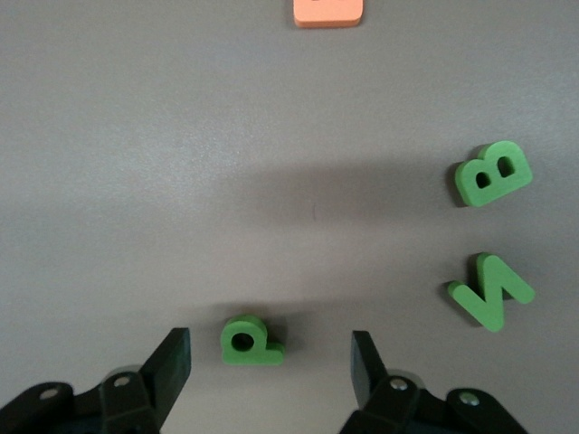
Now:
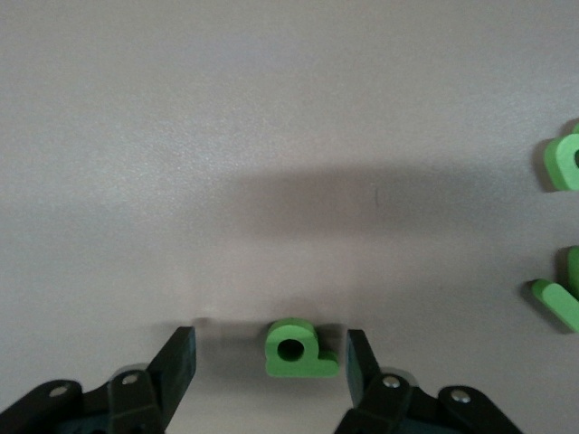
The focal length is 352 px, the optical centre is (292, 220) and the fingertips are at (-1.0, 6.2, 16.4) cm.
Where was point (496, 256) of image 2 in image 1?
[417, 261]
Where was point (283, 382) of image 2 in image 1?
[235, 369]
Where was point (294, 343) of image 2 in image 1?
[245, 336]
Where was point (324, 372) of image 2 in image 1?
[270, 361]
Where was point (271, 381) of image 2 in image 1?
[225, 367]
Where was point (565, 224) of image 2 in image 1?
[473, 234]
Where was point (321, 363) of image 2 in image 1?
[268, 353]
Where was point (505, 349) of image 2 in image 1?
[426, 340]
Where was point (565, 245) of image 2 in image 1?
[474, 252]
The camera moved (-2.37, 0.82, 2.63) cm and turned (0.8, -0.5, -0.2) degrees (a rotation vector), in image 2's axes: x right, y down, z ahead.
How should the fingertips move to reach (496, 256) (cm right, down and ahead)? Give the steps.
In image 1: (417, 261)
Lens distortion: small
With the camera's turn undone = (417, 261) rotated by (-0.8, 0.5, 0.2) degrees = (421, 267)
Disparity in x = 421 - 496 = -75 px
Pixels from centre = 421 - 292 = 129 px
Depth = (focal length * move right - pixels from centre * move ahead) / disparity = (352 * (-2.37) - 129 * 2.63) / (-75) = (-834.24 - 339.27) / (-75) = -1173.51 / (-75) = 15.6 cm
Right of the camera = (x - centre x) * depth / focal length = (496 - 292) * 15.6 / 352 = 9.0 cm
Down from the camera = (y - centre y) * depth / focal length = (256 - 220) * 15.6 / 352 = 1.6 cm
Offset = (right, down, depth) - fingertips = (9.0, 1.6, 15.6) - (-1.0, 6.2, 16.4) = (10.0, -4.6, -0.8) cm
Is that point where the fingertips would close? no
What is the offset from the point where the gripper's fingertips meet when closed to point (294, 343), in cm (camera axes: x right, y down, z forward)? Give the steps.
In image 1: (245, 336)
Lens distortion: small
With the camera's turn undone = (245, 336) rotated by (-0.8, 0.5, 0.2) degrees = (247, 341)
Disparity in x = 247 - 294 = -47 px
Pixels from centre = 247 - 292 = -45 px
Depth = (focal length * move right - pixels from centre * move ahead) / disparity = (352 * (-2.37) - (-45) * 2.63) / (-47) = (-834.24 - (-118.35)) / (-47) = -715.89 / (-47) = 15.2 cm
Right of the camera = (x - centre x) * depth / focal length = (294 - 292) * 15.2 / 352 = 0.1 cm
Down from the camera = (y - centre y) * depth / focal length = (343 - 220) * 15.2 / 352 = 5.3 cm
Offset = (right, down, depth) - fingertips = (0.1, 5.3, 15.2) - (-1.0, 6.2, 16.4) = (1.1, -0.9, -1.2) cm
Is that point where the fingertips would close? yes
